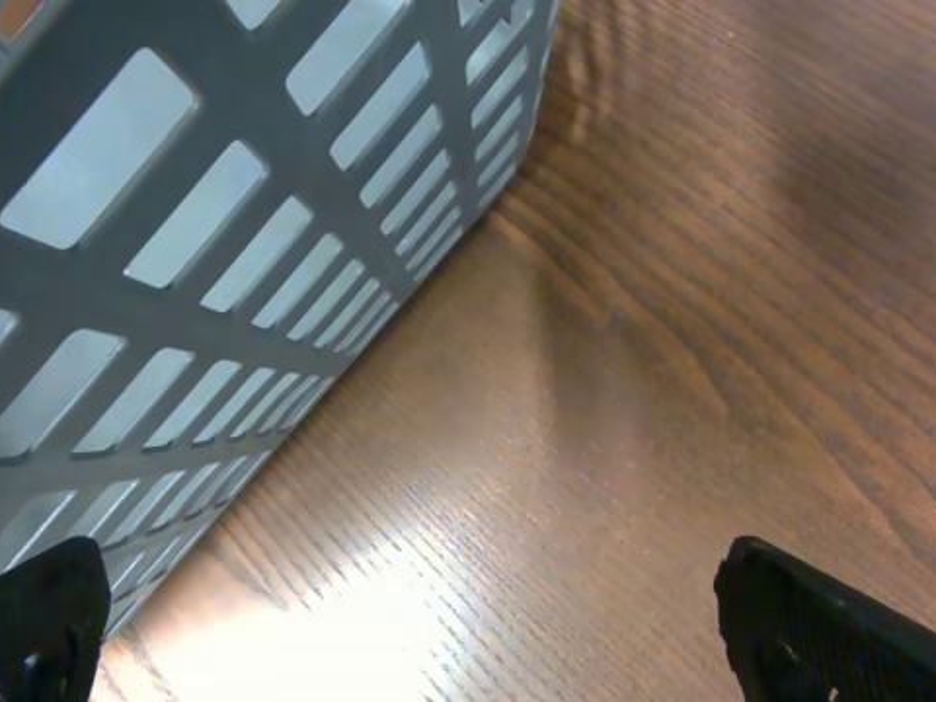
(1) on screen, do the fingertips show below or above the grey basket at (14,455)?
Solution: below
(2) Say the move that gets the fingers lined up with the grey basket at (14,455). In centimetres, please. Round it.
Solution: left by 6, up by 1
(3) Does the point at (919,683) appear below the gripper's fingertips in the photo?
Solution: yes
